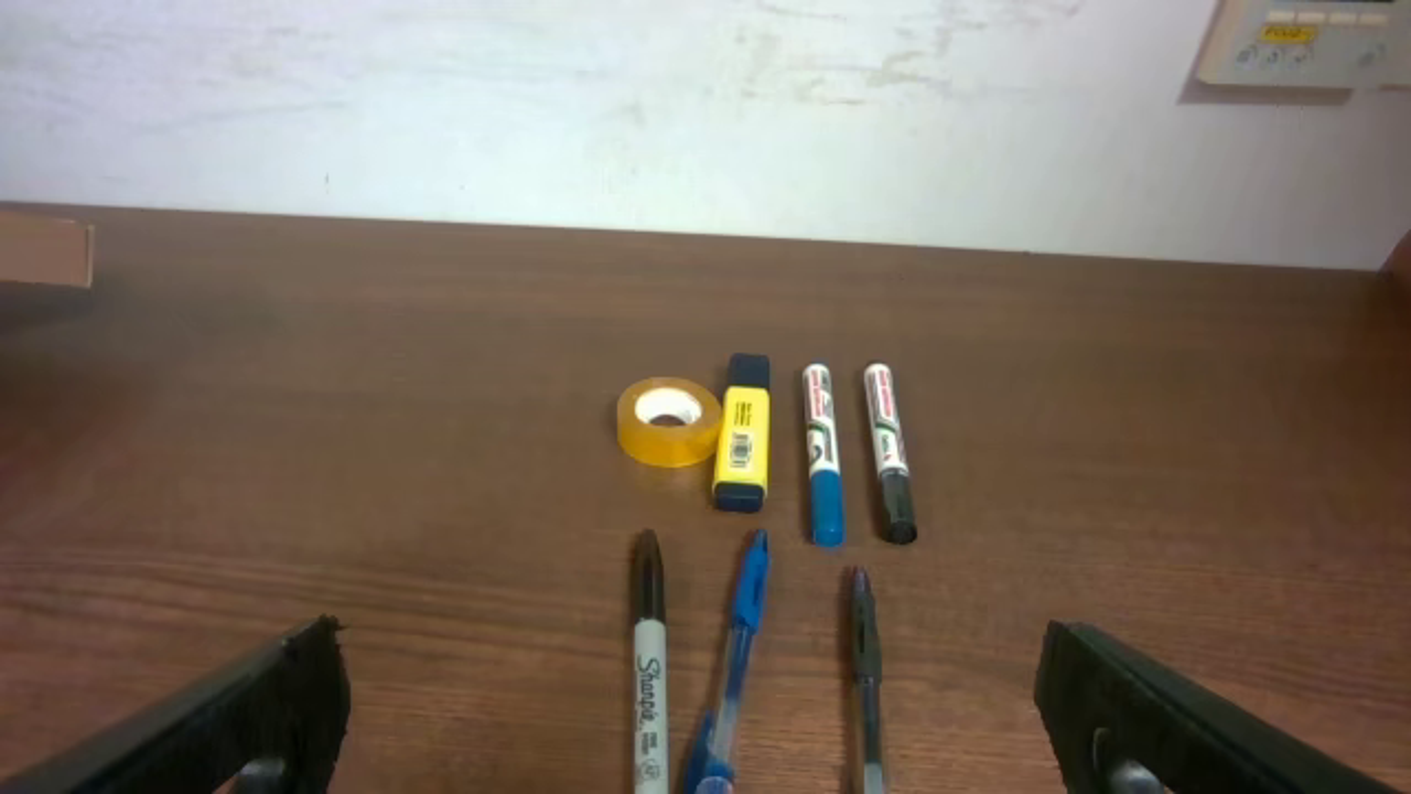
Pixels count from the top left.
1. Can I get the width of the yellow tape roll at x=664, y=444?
Close to 5.3 centimetres.
